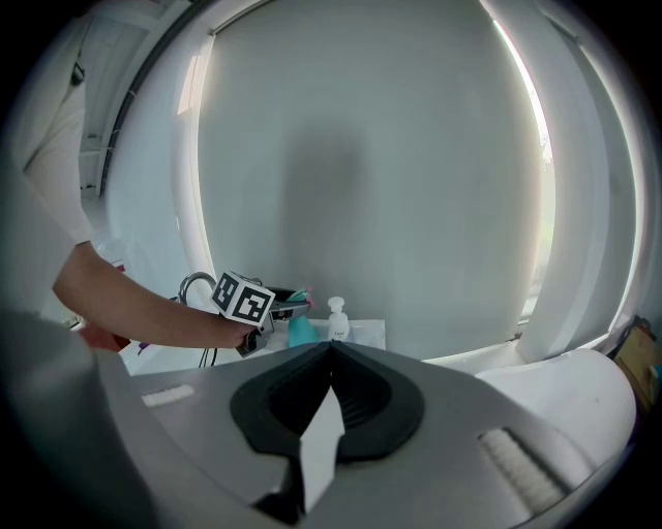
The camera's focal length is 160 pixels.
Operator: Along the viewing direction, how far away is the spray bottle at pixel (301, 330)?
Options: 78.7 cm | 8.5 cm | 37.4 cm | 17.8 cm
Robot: 37.4 cm
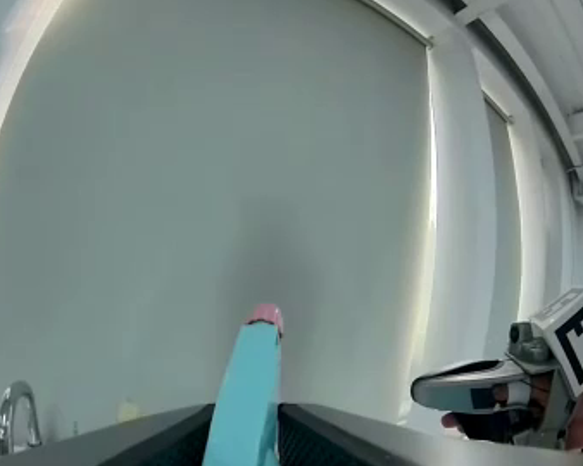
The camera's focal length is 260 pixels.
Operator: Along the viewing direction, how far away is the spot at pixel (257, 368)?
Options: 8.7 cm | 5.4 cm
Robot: 8.7 cm
